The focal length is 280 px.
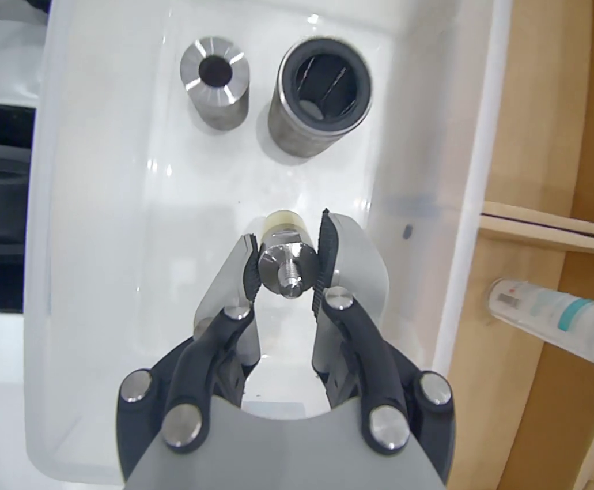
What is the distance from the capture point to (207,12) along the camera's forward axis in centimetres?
18.5

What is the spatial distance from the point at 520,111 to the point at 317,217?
211 mm

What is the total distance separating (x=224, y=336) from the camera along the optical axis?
8.2 cm

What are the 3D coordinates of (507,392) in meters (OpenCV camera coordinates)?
(0.220, 0.155, 0.276)

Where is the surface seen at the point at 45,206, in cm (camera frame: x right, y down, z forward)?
(-9.6, -1.4, 10.1)

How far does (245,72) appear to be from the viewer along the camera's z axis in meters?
0.149

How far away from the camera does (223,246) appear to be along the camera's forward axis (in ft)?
0.696

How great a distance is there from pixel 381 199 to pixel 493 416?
265 mm

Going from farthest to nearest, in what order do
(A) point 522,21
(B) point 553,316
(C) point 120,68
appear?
(A) point 522,21
(B) point 553,316
(C) point 120,68

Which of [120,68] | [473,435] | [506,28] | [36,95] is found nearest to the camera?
[506,28]

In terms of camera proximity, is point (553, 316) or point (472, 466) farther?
point (472, 466)

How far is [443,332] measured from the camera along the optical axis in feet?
0.459

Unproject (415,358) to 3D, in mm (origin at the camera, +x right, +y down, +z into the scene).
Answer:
(67, 65, 157)

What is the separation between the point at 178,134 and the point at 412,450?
0.215 meters

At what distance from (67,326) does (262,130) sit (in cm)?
16.6

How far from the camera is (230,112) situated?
16.5 cm

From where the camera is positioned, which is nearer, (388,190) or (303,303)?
(388,190)

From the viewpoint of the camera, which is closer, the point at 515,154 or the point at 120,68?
the point at 120,68

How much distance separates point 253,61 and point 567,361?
39.3cm

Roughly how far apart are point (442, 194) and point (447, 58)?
0.267ft

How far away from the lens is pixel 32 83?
359mm

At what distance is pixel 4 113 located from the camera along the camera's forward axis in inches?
14.59

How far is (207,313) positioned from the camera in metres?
0.090
